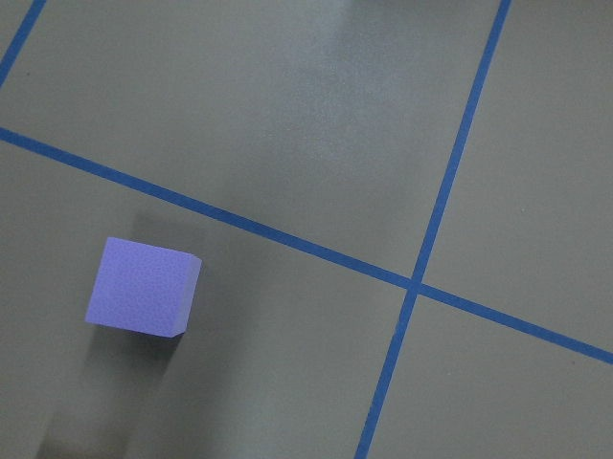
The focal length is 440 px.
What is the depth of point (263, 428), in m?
0.366
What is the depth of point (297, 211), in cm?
39.4
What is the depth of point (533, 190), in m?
0.424
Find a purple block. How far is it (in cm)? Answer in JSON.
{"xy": [146, 282], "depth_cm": 31.3}
